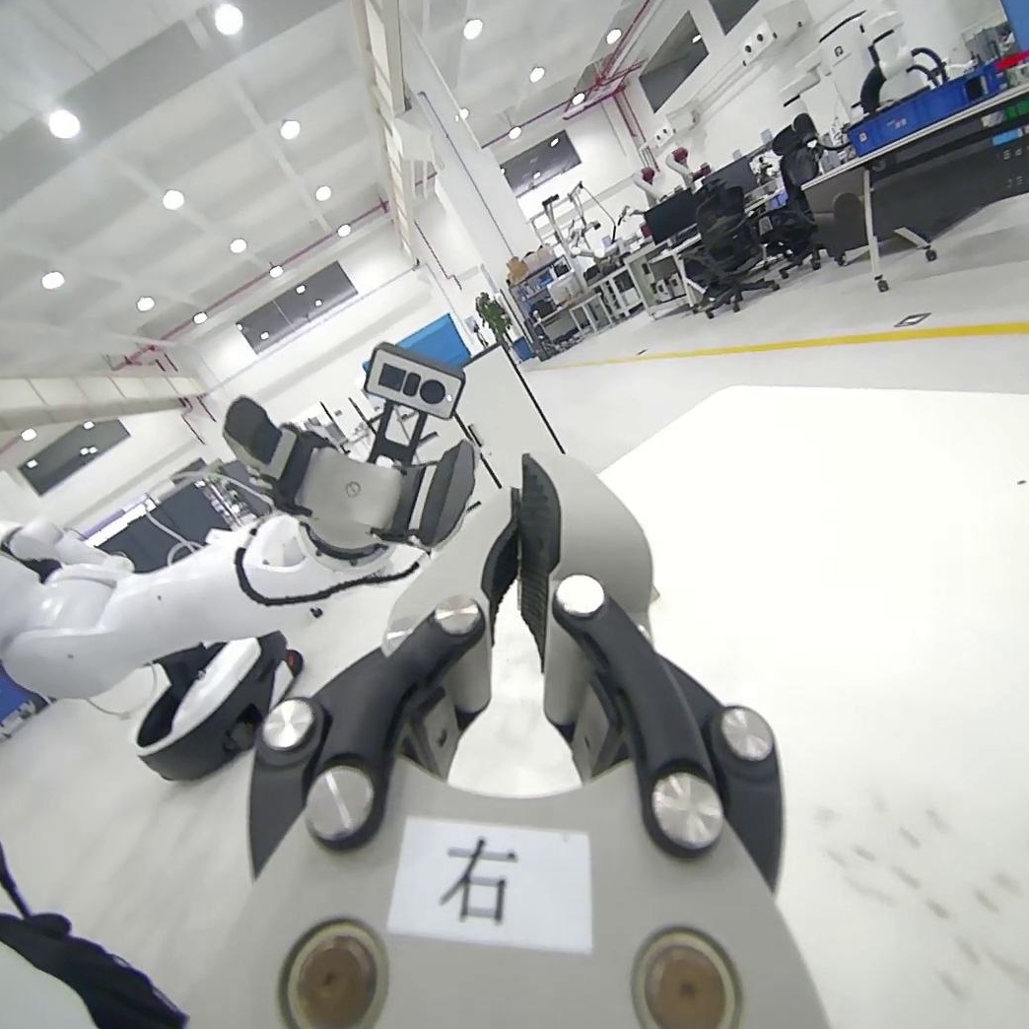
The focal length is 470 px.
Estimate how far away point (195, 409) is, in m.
6.343
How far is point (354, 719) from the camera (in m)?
0.068
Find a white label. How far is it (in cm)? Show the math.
Pixel: (470, 882)
Endpoints: (396, 875), (590, 894)
Apparent size = √((590 - 396)² + (894 - 875)²) = 195 px
Real size ≈ 2.1 cm
Depth = focal length × real size / apparent size = 470 × 2.1 / 195 = 5.1 cm
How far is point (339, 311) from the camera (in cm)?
649.8
